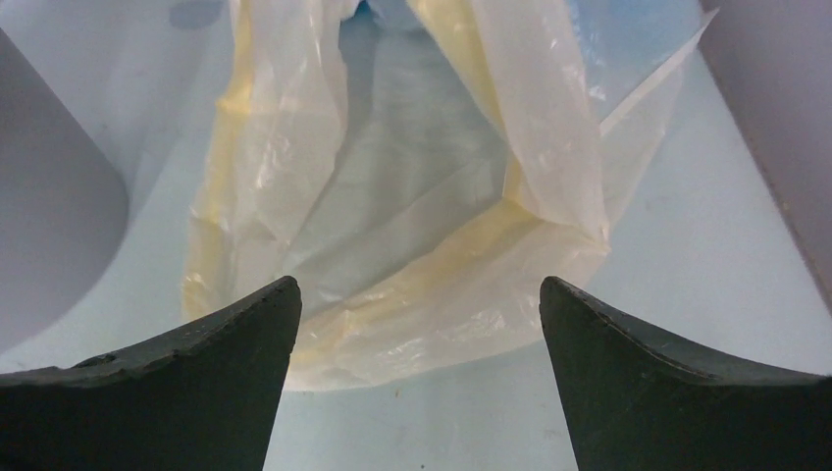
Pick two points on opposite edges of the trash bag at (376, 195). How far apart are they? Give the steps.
Physical size ≈ 33.4 cm
Edges: (198, 195), (631, 195)
Size in the image = 631 - 198 = 433 px
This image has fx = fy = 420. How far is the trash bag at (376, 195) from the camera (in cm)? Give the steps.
Distance from the camera = focal length · physical size / size in the image = 420 · 33.4 / 433 = 32.4 cm
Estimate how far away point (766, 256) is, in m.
0.31
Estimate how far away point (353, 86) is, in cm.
40.3
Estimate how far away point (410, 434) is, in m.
0.25
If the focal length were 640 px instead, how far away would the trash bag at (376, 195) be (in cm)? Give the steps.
Distance from the camera = focal length · physical size / size in the image = 640 · 33.4 / 433 = 49.4 cm
